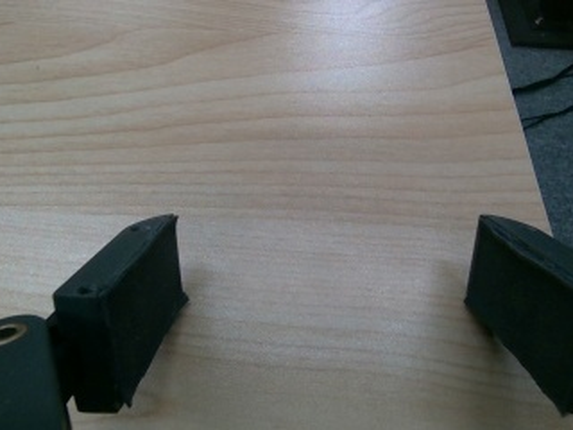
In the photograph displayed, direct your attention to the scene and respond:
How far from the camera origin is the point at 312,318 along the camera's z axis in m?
0.102

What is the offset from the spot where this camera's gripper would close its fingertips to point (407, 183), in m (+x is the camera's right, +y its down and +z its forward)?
(0.027, -0.016, 0.009)

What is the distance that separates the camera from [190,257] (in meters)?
0.110

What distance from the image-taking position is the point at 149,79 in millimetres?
144

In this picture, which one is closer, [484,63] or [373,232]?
[373,232]

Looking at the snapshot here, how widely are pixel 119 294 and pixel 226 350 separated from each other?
0.135 feet

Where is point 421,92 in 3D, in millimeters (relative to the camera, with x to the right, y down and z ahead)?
(49, -45, 140)

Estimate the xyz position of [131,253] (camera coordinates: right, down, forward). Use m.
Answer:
(-0.029, 0.007, 0.072)

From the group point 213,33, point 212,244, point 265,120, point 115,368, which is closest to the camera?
point 115,368

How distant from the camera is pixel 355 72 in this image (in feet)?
0.476

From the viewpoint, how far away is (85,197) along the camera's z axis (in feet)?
0.393

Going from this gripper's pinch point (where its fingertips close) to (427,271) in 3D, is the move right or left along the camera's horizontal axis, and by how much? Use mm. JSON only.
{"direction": "right", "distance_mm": 28}

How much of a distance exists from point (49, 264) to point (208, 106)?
0.071m

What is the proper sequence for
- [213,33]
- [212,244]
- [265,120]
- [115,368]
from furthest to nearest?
[213,33] > [265,120] > [212,244] > [115,368]

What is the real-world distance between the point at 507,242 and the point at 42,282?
11.5 cm

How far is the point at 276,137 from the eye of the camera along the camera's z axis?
5.14 inches

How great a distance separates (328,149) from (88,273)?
84mm

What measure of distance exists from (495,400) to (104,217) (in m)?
0.115

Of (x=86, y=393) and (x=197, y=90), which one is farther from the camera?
(x=197, y=90)

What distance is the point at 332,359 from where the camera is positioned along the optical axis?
9.7 cm

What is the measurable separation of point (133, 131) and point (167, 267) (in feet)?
0.226

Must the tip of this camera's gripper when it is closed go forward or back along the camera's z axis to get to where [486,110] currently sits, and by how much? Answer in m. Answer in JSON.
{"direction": "forward", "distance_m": 0.023}

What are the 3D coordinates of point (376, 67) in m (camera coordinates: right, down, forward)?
(0.034, -0.056, 0.146)

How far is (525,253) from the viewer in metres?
0.072

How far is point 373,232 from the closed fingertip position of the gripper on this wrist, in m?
0.015

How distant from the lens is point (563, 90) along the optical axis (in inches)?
42.44

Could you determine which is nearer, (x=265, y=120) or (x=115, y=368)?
(x=115, y=368)
